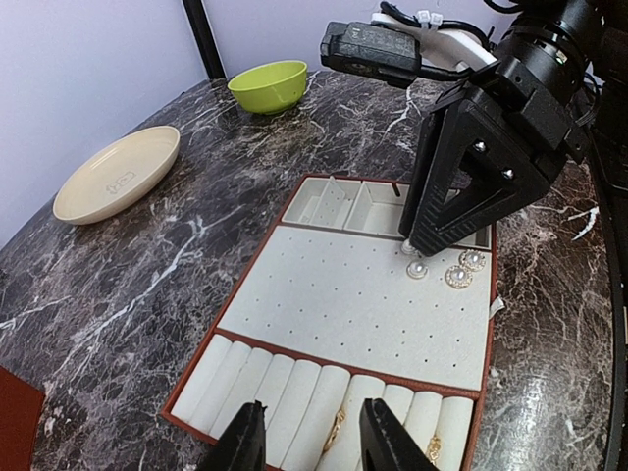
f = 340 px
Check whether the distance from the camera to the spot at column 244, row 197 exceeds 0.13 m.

Yes.

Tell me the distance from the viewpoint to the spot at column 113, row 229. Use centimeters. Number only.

33.2

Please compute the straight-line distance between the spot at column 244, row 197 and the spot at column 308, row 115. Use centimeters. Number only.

16.9

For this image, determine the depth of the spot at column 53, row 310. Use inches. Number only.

10.2

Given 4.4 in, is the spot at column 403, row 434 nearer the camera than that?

Yes.

